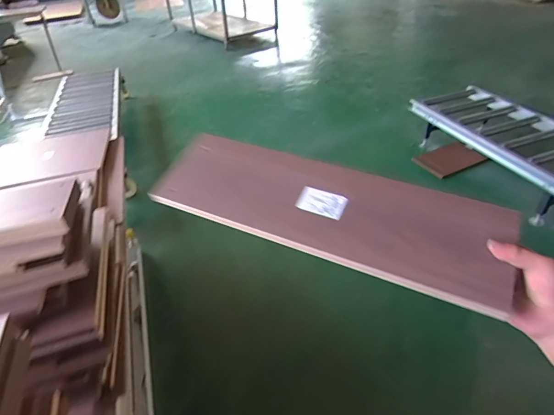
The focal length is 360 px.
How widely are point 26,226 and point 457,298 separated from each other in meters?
0.761

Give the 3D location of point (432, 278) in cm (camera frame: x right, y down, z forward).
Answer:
(18.4, 8.4, 42.8)

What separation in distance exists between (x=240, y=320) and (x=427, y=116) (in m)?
1.689

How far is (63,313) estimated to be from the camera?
0.797m

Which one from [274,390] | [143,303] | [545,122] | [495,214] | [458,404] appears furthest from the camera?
[545,122]

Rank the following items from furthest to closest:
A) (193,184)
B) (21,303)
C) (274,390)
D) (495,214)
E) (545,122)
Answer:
(545,122)
(274,390)
(21,303)
(193,184)
(495,214)

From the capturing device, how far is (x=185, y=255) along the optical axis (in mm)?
2251

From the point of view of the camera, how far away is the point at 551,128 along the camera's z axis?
6.666ft

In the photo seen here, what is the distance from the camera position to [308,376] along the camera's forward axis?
4.976ft

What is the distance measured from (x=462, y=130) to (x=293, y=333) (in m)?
1.504

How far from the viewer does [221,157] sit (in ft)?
1.917

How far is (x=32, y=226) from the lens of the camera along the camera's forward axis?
70.9 centimetres

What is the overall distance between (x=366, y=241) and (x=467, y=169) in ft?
6.526

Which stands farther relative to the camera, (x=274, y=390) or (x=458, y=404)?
(x=274, y=390)

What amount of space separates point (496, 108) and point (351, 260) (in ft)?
7.613

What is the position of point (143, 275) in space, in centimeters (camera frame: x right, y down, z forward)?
(-73.2, 37.3, 198.4)

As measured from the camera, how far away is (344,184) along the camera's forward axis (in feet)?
1.756

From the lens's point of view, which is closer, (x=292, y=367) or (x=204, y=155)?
(x=204, y=155)

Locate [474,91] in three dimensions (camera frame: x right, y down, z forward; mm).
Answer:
(1259, -739, 2312)

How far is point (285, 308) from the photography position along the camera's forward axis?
169.4cm

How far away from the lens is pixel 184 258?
7.375 feet

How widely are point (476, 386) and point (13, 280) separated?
1.443 metres
